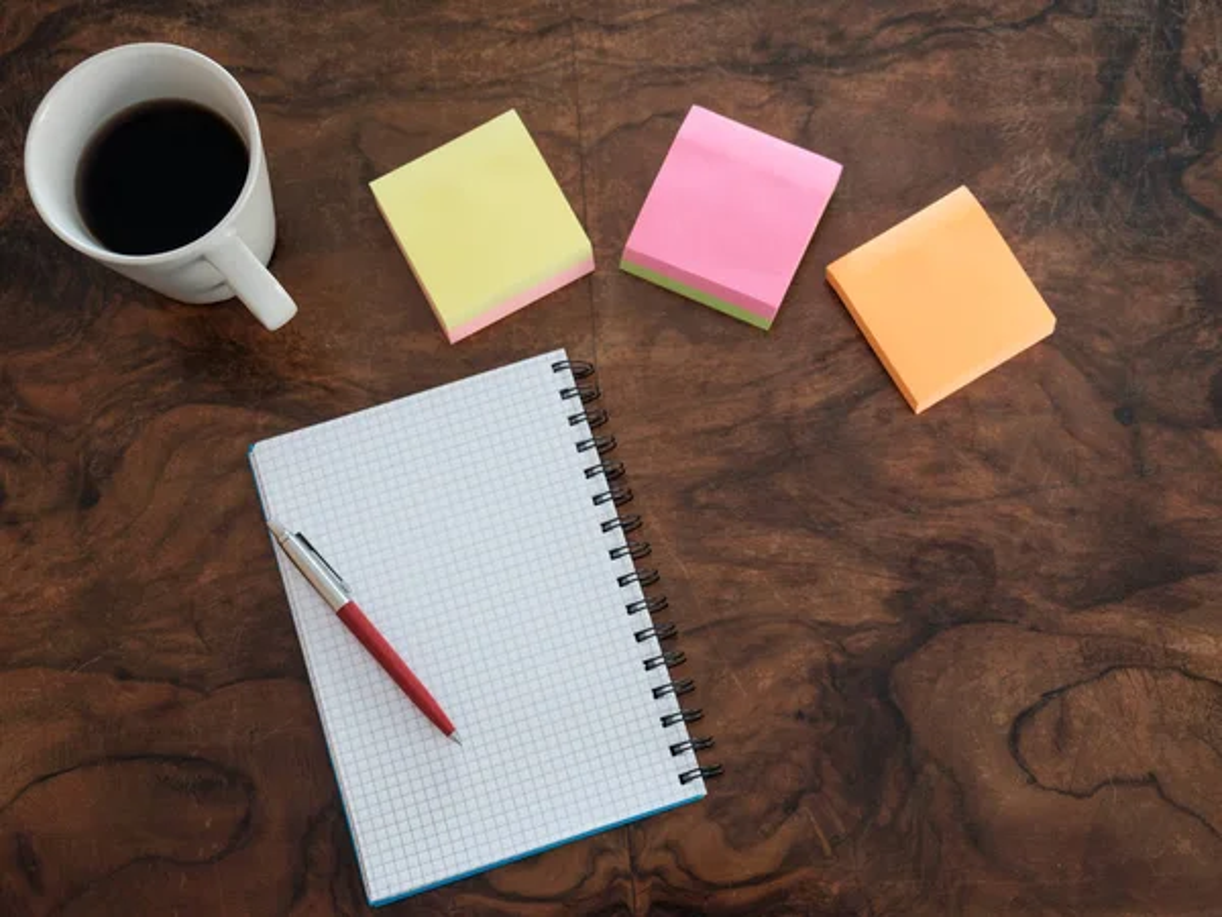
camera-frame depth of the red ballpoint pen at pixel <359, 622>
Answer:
72.7 cm
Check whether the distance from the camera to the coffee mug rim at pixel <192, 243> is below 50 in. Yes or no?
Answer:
Yes
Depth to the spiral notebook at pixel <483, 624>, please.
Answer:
74.5 cm
